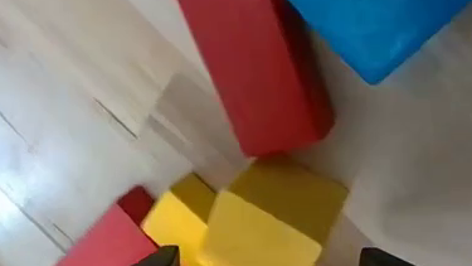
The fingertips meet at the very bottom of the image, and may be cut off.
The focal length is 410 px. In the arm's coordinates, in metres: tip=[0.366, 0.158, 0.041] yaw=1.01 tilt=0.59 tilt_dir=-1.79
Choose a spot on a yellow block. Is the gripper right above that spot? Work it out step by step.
Yellow block: at (259, 245)
Spot straight below the gripper: (270, 263)
Error right in the picture ≈ -0.003 m
Error up in the picture ≈ 0.005 m
Picture right, in the arm's axes = (cos(yaw), sin(yaw)) = (cos(1.01), sin(1.01)) = (0.532, 0.847)
Picture up, in the arm's axes = (-sin(yaw), cos(yaw)) = (-0.847, 0.532)
Move = error right × picture right + error up × picture up = -0.003 × (0.532, 0.847) + 0.005 × (-0.847, 0.532) = (-0.006, 0.000) m
New position = tip + move = (0.366, 0.158) + (-0.006, 0.000) = (0.360, 0.158) m
Distance to move = √((-0.006)² + 0.000²) = 0.006 m
Lined up (within 0.02 m)? 0.006 < 0.02, so yes
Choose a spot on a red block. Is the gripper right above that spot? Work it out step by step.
Red block: at (248, 63)
Spot straight below the gripper: (270, 263)
Error right in the picture ≈ -0.016 m
Error up in the picture ≈ 0.048 m
Picture right, in the arm's axes = (cos(yaw), sin(yaw)) = (cos(1.01), sin(1.01)) = (0.532, 0.847)
Picture up, in the arm's axes = (-sin(yaw), cos(yaw)) = (-0.847, 0.532)
Move = error right × picture right + error up × picture up = -0.016 × (0.532, 0.847) + 0.048 × (-0.847, 0.532) = (-0.049, 0.012) m
New position = tip + move = (0.366, 0.158) + (-0.049, 0.012) = (0.317, 0.170) m
Distance to move = √((-0.049)² + 0.012²) = 0.050 m
Lined up (within 0.02 m)? 0.050 ≥ 0.02, so no
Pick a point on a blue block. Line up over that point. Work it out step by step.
Blue block: at (394, 6)
Spot straight below the gripper: (270, 263)
Error right in the picture ≈ 0.016 m
Error up in the picture ≈ 0.062 m
Picture right, in the arm's axes = (cos(yaw), sin(yaw)) = (cos(1.01), sin(1.01)) = (0.532, 0.847)
Picture up, in the arm's axes = (-sin(yaw), cos(yaw)) = (-0.847, 0.532)
Move = error right × picture right + error up × picture up = 0.016 × (0.532, 0.847) + 0.062 × (-0.847, 0.532) = (-0.044, 0.047) m
New position = tip + move = (0.366, 0.158) + (-0.044, 0.047) = (0.322, 0.205) m
Distance to move = √((-0.044)² + 0.047²) = 0.064 m
Lined up to begin with (within 0.02 m)? 0.064 ≥ 0.02, so no
